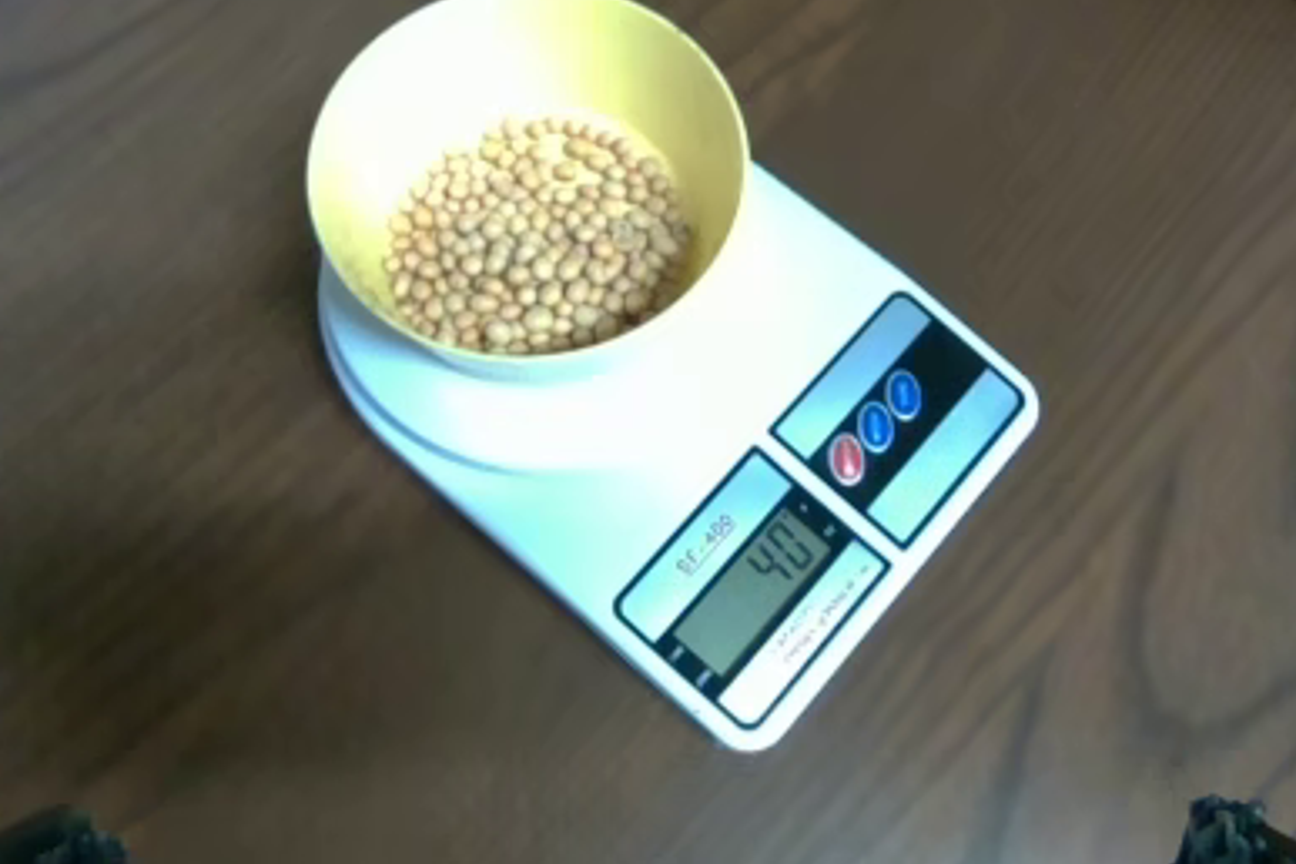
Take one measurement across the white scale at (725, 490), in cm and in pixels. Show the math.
Physical size ≈ 15.0 cm
Opposite edges: (508, 550), (805, 204)
Size in pixels = √((805 − 508)² + (550 − 204)²) = 456 px
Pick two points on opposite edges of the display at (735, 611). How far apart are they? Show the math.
Physical size ≈ 5.3 cm
Opposite edges: (696, 658), (810, 525)
Size in pixels = √((810 − 696)² + (658 − 525)²) = 175 px
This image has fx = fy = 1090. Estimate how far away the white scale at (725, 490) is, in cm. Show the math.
Depth = focal length × physical size ÷ size in pixels = 1090 × 15.0 ÷ 456 = 35.9 cm
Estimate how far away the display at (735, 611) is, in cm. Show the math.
Depth = focal length × physical size ÷ size in pixels = 1090 × 5.3 ÷ 175 = 33.0 cm
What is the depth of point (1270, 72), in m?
0.411
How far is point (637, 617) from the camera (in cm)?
31.7
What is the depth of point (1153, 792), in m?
0.323
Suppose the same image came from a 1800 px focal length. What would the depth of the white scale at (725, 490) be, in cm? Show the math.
Depth = focal length × physical size ÷ size in pixels = 1800 × 15.0 ÷ 456 = 59.2 cm
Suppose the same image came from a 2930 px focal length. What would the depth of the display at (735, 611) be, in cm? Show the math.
Depth = focal length × physical size ÷ size in pixels = 2930 × 5.3 ÷ 175 = 88.7 cm
